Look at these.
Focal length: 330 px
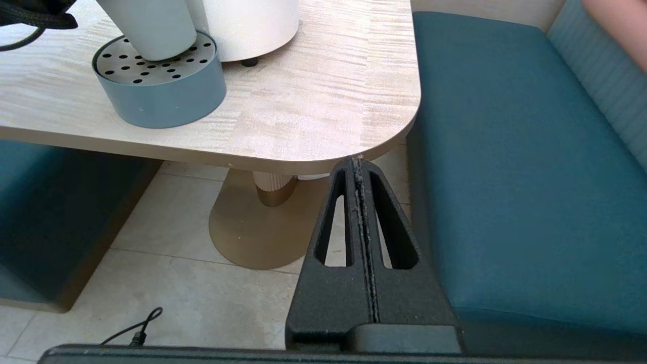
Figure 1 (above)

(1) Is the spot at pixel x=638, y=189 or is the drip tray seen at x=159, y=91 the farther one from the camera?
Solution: The spot at pixel x=638, y=189
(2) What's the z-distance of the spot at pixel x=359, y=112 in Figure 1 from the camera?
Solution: 14.1 in
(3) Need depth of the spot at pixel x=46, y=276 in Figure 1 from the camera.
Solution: 30.7 in
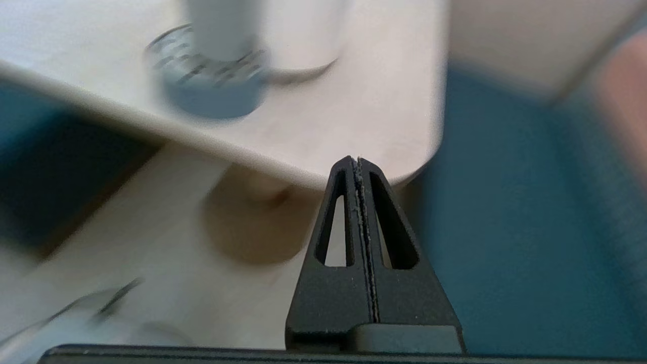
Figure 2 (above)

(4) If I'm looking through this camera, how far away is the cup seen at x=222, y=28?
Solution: 12.7 in
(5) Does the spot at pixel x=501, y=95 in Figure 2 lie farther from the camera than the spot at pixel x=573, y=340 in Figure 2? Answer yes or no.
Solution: Yes
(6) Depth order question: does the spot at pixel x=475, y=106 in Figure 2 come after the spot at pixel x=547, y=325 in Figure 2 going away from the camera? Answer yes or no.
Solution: Yes
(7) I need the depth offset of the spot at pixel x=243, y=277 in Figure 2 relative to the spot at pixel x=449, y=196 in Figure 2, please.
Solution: 8.1 in
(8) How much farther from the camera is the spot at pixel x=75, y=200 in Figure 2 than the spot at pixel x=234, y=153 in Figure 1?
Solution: 22.6 in
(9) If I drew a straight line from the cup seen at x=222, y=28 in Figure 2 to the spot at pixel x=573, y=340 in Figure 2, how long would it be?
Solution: 30.8 in
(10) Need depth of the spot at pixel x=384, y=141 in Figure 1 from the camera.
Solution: 12.9 in
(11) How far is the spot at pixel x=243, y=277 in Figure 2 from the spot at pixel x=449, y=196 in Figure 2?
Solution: 25.1 in
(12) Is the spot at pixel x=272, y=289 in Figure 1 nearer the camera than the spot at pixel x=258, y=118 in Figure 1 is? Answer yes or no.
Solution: No
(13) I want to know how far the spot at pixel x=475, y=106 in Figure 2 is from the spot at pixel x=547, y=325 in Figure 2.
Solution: 28.6 in
